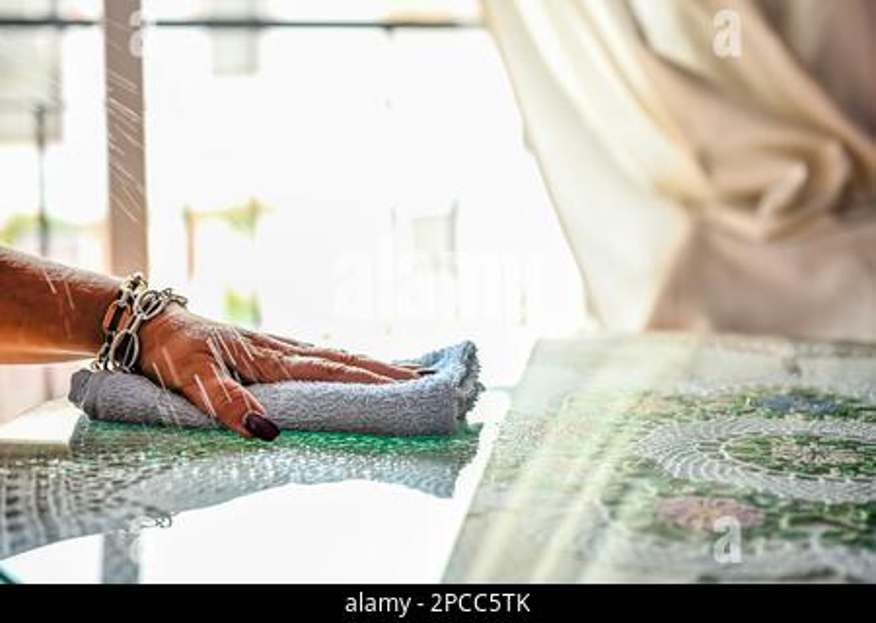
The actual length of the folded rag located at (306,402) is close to 24.5cm.
